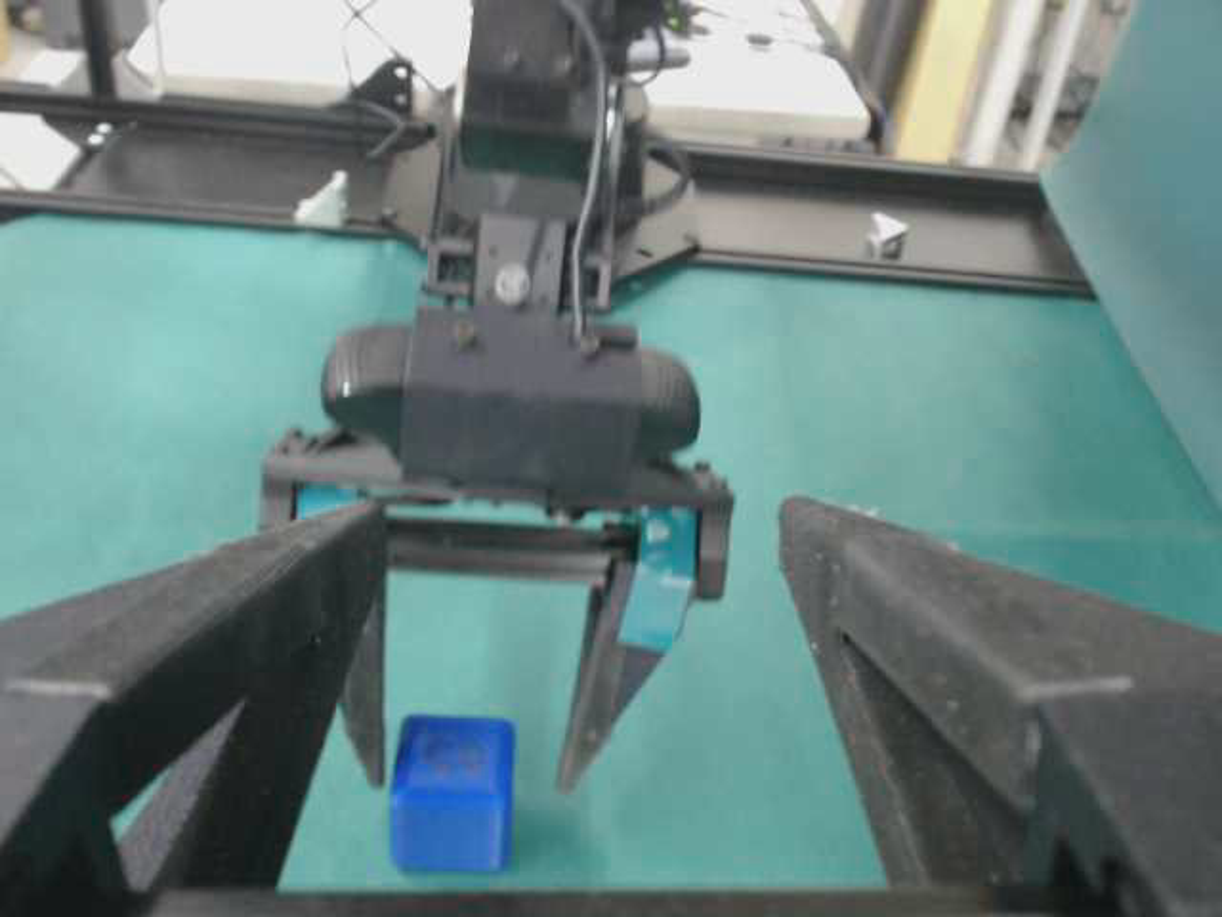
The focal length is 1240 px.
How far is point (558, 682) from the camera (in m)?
0.499
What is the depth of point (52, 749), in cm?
8.2
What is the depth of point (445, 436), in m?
0.287
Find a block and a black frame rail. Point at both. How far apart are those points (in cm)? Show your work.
Block: pixel (453, 791), depth ≈ 37.8 cm
Black frame rail: pixel (860, 230), depth ≈ 81.7 cm
Difference in the image plane ≈ 33.5 cm
Depth difference = 81.7 − 37.8 = 43.9 cm
Distance = √(difference in the image plane² + depth difference²) = √(33.5² + 43.9²) = 55.2 cm
